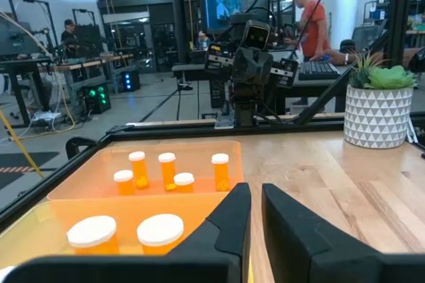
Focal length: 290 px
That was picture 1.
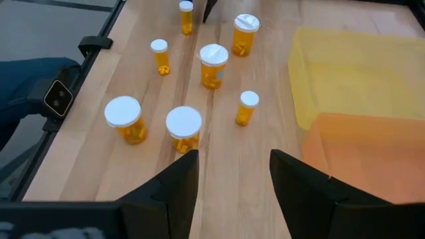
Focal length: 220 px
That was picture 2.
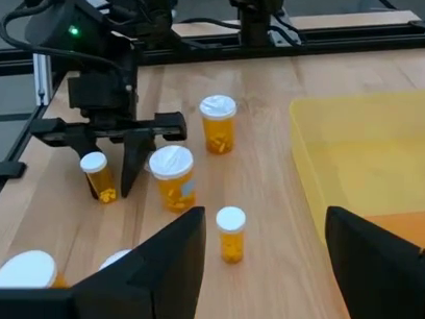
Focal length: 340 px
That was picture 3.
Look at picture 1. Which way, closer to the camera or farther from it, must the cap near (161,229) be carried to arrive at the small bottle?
Farther
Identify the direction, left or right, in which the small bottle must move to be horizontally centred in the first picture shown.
Right
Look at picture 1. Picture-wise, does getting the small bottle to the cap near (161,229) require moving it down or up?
Down
